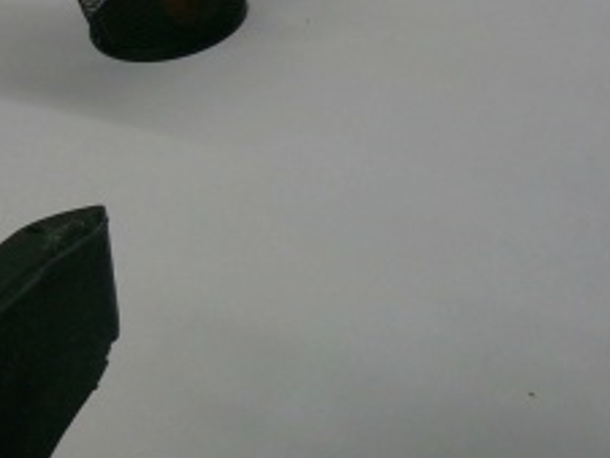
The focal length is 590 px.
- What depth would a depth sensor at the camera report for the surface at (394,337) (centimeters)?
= 17.3
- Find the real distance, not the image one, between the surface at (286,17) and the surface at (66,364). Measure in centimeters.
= 25.7
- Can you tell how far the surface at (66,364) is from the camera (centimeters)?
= 7.8
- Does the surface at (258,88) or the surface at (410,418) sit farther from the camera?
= surface at (258,88)
